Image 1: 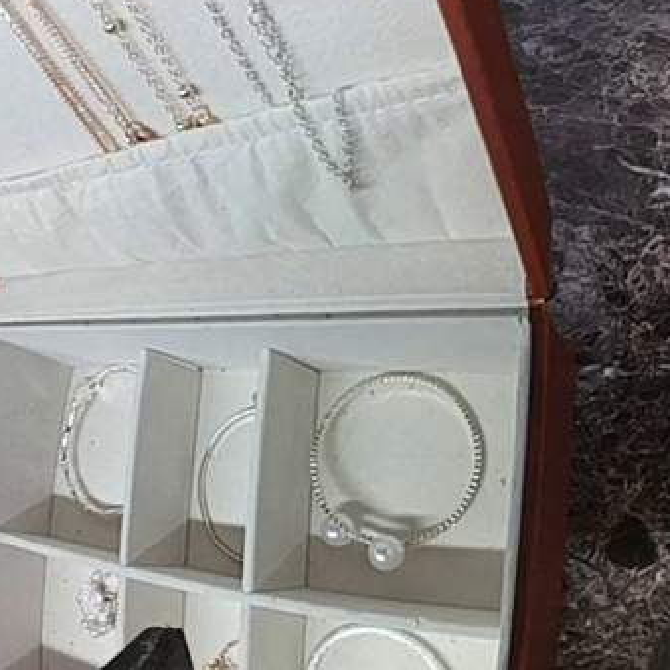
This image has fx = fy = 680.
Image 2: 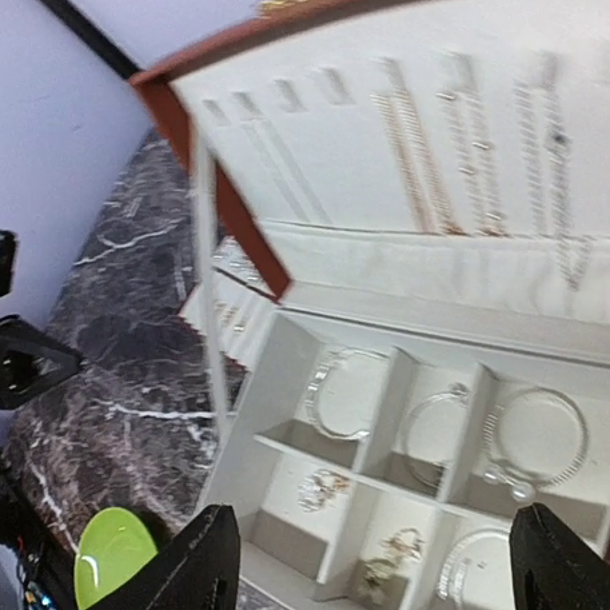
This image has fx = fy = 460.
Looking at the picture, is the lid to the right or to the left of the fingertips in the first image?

Left

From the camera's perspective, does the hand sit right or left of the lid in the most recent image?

Left

